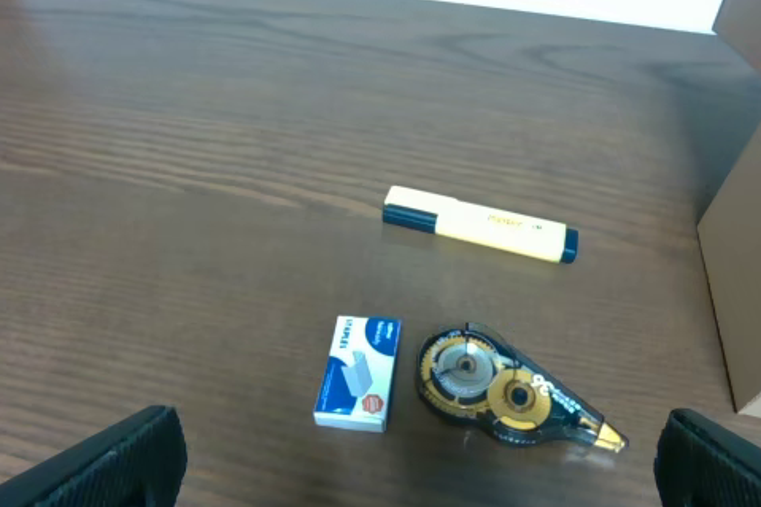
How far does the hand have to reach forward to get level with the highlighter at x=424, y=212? The approach depth from the fingertips to the highlighter at x=424, y=212 is about 21.7cm.
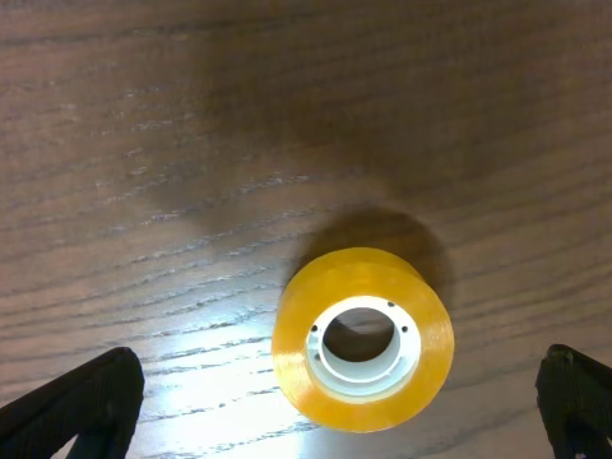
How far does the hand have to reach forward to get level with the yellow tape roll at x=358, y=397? The approach depth from the fingertips to the yellow tape roll at x=358, y=397 is about 2.5cm.
